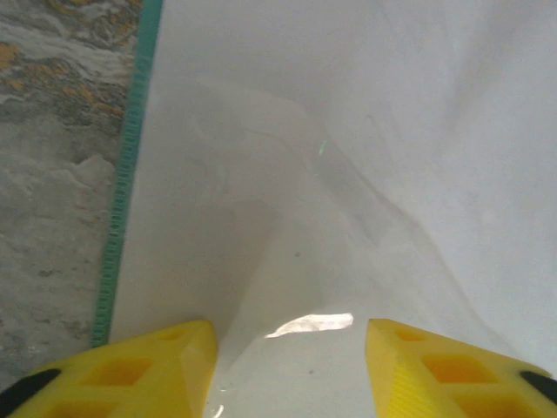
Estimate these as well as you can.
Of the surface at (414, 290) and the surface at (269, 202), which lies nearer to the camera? The surface at (269, 202).
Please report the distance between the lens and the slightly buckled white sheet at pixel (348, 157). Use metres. 0.096 m.
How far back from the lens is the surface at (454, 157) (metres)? 0.110 m.
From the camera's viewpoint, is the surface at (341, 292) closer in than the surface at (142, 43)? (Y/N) N.
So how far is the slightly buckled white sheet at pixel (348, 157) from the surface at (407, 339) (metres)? 0.049 m.
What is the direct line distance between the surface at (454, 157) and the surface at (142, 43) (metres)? 0.096 m.
